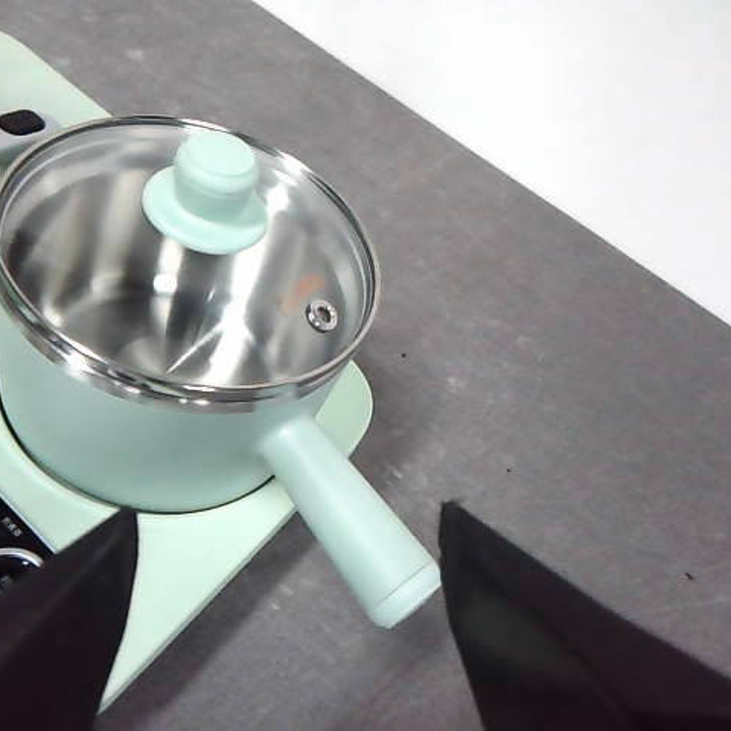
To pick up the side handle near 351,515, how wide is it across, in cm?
About 2.8 centimetres, judging by the image.

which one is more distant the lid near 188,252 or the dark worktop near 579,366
That's the dark worktop.

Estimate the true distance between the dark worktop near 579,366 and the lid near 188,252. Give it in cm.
I get 37.9 centimetres.

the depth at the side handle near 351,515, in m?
Roughly 0.251 metres from the viewpoint.

